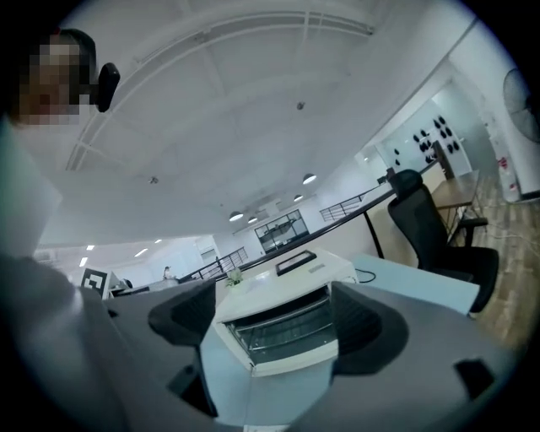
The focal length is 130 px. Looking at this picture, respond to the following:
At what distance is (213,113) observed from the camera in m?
1.877

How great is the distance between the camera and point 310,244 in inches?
36.24

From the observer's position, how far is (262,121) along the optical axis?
8.312ft

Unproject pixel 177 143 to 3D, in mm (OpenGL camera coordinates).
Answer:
(-1927, 1539, -2054)

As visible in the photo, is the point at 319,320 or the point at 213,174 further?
the point at 213,174

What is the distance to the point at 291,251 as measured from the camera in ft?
3.029

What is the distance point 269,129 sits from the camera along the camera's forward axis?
2.835m

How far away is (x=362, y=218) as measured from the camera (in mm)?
902

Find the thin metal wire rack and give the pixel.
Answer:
(283, 328)

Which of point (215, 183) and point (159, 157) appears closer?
point (159, 157)

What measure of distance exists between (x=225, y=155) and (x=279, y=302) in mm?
3539

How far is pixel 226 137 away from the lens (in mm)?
2540

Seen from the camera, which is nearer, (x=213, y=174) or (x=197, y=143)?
(x=197, y=143)

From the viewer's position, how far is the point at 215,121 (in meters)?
2.058

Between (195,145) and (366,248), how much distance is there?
3393mm

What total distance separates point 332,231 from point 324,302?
0.692 metres

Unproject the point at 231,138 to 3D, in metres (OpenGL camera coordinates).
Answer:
(-0.934, 1.883, -2.651)

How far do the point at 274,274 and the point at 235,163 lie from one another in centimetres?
367.3
